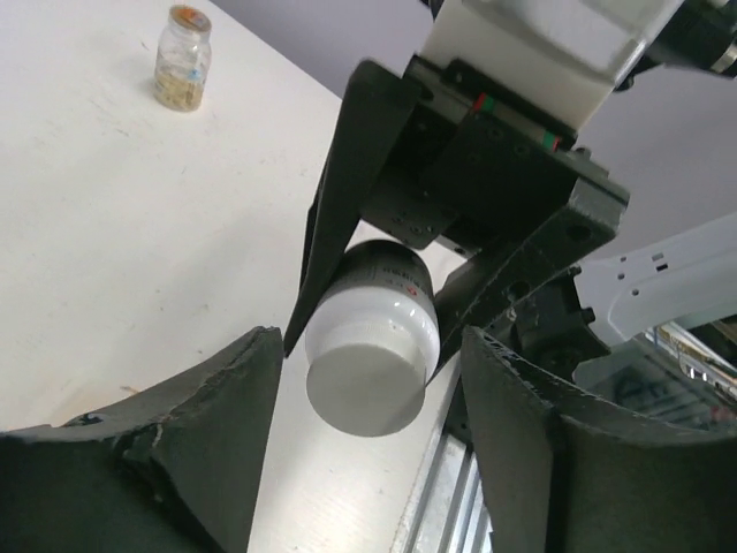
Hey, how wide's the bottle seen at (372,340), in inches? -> Close to 1.9 in.
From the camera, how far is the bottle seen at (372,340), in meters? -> Estimated at 0.142 m.
